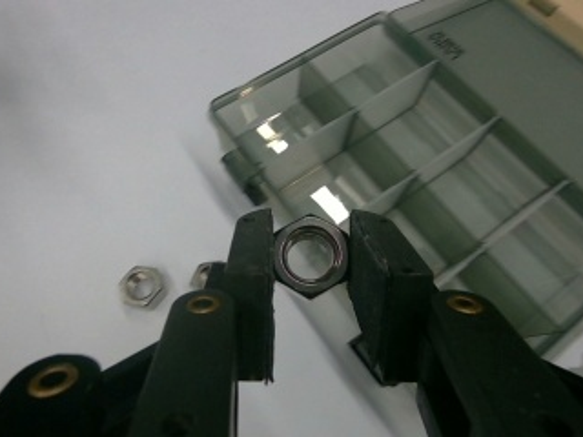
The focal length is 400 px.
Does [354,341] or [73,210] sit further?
[73,210]

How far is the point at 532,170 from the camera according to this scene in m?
0.226

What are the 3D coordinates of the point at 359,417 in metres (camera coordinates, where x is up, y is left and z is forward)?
(-0.099, -0.034, 0.196)

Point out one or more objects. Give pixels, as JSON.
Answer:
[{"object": "silver hexagonal metal nut", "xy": [310, 255]}]

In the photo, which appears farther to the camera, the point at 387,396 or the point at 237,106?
the point at 237,106

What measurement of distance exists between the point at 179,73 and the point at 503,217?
0.761ft

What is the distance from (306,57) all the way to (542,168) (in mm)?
145

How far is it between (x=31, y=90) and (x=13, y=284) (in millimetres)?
136

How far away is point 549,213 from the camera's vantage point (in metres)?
0.240

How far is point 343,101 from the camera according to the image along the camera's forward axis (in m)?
0.224

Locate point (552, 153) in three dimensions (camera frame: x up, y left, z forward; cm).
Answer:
(4.1, -16.6, 25.6)

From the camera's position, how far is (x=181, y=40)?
28.6 cm

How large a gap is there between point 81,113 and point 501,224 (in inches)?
10.78

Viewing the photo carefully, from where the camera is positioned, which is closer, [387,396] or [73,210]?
[387,396]

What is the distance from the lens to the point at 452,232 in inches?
9.02

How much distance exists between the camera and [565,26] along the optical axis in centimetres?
30.0

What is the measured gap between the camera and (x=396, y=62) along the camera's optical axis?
0.275 meters

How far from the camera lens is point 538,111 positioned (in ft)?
0.882
